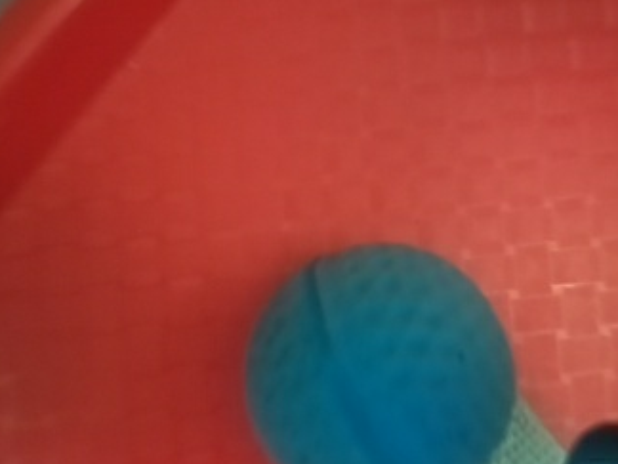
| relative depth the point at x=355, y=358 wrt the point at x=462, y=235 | -3 cm. |
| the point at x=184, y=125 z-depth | 12 cm. |
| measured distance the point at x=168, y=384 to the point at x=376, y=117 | 6 cm. |
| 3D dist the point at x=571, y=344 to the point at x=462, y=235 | 3 cm. |
